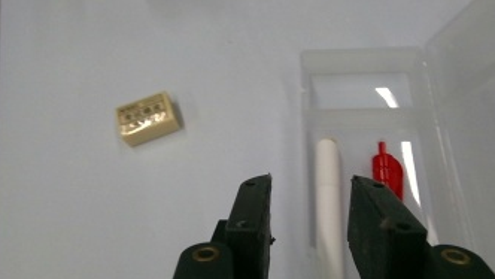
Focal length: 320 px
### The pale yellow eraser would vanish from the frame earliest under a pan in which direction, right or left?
right

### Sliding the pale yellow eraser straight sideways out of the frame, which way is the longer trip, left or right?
right

